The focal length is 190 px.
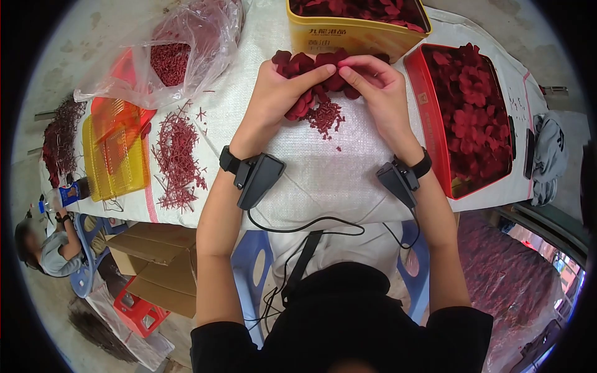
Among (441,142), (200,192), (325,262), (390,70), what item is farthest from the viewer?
(325,262)

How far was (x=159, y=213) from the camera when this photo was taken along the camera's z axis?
0.308 metres

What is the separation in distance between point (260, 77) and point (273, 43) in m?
0.117

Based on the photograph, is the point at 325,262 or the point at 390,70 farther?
the point at 325,262

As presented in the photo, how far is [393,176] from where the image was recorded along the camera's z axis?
22.9 centimetres

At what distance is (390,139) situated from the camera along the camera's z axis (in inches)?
9.00

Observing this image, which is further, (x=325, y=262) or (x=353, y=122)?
(x=325, y=262)

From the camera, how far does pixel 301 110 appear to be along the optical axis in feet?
0.717

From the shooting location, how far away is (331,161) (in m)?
0.292

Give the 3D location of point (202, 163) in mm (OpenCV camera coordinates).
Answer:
(-171, -43, 290)

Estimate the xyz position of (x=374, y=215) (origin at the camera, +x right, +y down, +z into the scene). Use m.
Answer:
(0.119, 0.045, 0.308)

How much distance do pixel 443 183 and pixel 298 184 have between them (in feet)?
0.785

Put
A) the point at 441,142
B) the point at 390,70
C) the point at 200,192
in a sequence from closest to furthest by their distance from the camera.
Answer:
the point at 390,70, the point at 441,142, the point at 200,192

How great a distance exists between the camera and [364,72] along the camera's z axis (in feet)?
0.722

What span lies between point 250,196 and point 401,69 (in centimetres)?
31.6

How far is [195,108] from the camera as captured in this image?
0.885 ft

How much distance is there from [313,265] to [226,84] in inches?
16.21

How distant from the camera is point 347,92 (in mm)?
260

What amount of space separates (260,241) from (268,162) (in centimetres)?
34.9

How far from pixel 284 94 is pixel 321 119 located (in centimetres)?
9.6

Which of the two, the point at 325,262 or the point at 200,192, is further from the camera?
the point at 325,262

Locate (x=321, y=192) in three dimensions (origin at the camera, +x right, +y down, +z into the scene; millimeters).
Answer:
(27, 5, 303)

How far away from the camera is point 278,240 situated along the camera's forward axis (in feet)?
1.434
